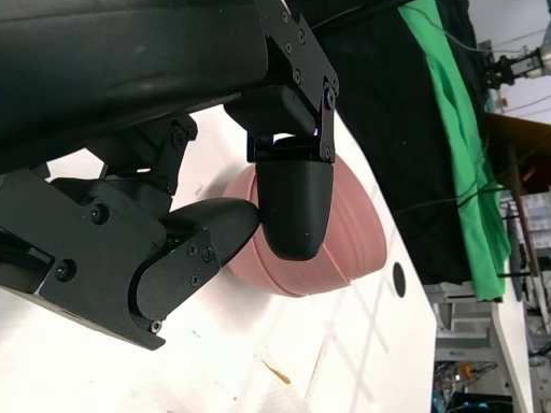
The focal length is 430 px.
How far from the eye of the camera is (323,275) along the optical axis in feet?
0.95

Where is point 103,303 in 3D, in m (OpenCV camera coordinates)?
(-0.035, 0.020, 0.087)

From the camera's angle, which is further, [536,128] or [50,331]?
[536,128]

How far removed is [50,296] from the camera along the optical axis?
7.7 cm

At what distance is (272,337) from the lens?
387 mm

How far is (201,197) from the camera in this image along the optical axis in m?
0.34

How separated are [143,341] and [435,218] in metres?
0.96

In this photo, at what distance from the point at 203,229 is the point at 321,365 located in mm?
375

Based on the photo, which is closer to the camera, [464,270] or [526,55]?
[464,270]

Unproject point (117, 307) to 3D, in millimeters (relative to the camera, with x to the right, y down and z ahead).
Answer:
(-33, 21, 90)

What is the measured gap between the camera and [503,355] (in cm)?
119.5

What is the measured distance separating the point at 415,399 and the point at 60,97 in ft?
2.35

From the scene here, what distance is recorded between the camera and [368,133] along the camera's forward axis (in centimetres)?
88.5

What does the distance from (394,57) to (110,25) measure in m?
0.81

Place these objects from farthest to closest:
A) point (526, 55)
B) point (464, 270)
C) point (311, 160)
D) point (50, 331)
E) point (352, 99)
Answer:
point (526, 55)
point (464, 270)
point (352, 99)
point (50, 331)
point (311, 160)

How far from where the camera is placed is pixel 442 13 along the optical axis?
98.4 cm

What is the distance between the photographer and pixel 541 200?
942mm

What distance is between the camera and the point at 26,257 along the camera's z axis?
77 mm

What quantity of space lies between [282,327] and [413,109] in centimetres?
59.5

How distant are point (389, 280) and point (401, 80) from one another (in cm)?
39.6

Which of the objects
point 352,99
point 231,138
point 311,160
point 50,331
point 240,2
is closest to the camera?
point 240,2

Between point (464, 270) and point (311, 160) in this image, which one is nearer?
point (311, 160)

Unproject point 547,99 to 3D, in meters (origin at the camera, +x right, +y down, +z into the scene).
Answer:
(0.969, -0.382, 1.493)
